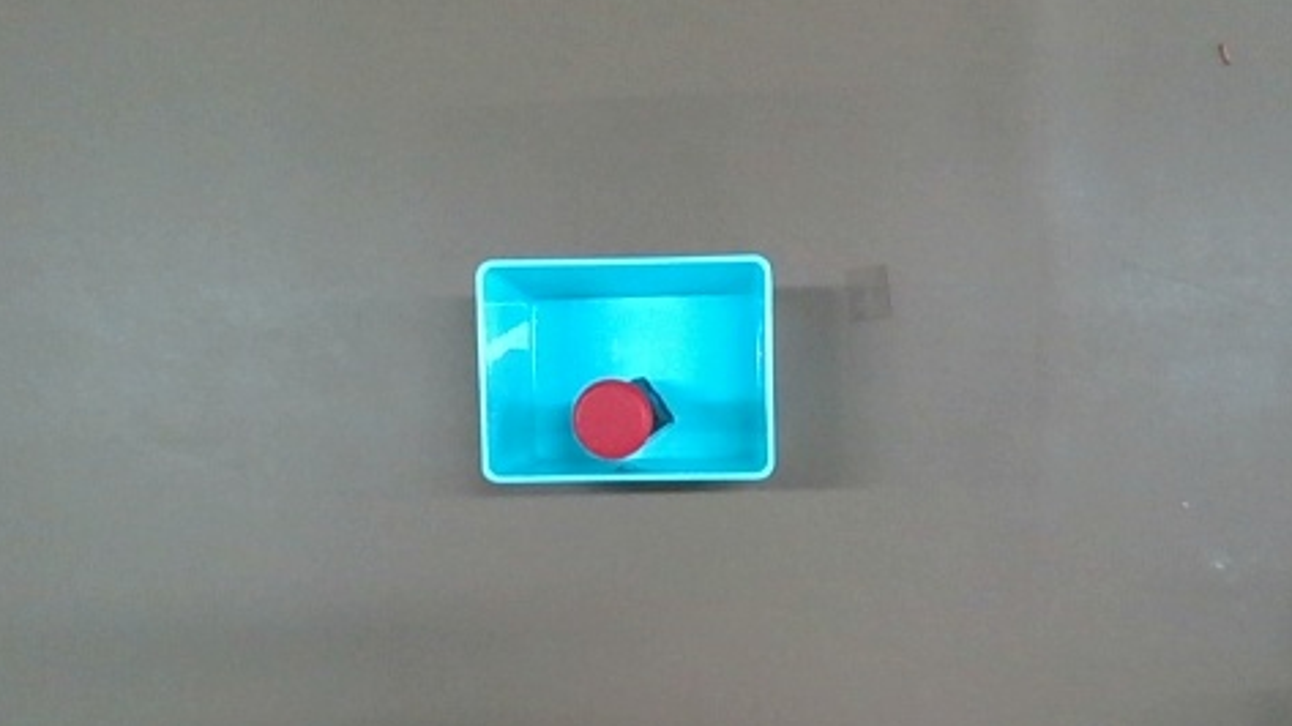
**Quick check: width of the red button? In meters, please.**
roughly 0.04 m

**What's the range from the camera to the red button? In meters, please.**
roughly 0.51 m

